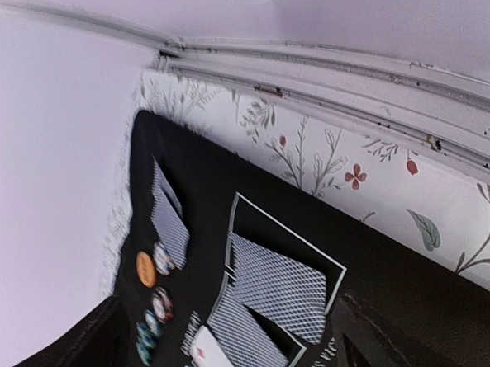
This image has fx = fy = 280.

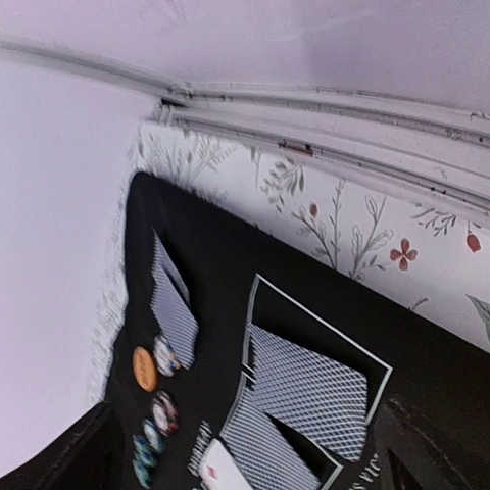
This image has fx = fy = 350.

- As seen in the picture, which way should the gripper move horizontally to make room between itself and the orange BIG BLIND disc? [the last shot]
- right
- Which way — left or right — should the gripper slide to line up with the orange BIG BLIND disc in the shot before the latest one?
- left
